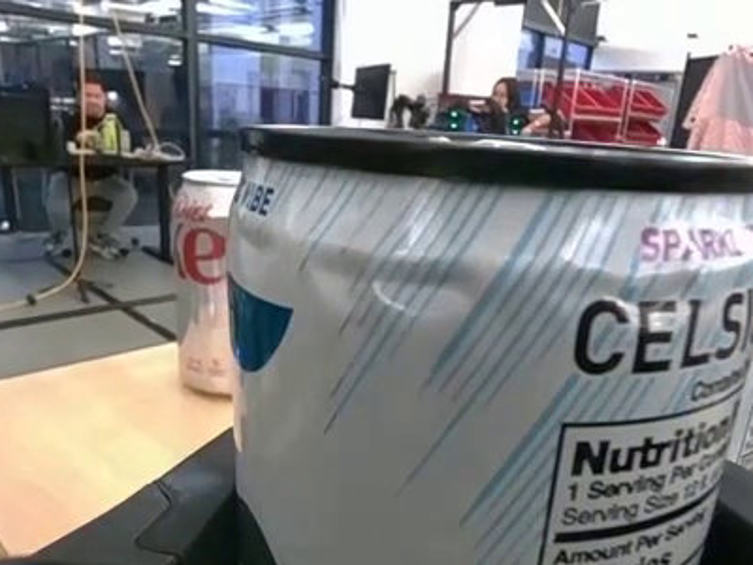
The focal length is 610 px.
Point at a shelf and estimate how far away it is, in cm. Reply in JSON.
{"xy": [44, 443], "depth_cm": 29.4}
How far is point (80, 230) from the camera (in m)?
3.747
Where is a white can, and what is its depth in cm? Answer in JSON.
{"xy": [484, 407], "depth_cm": 4.4}
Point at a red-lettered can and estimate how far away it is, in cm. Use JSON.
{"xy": [206, 279], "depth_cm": 32.4}
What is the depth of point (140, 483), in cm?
27.0
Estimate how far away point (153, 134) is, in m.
3.848
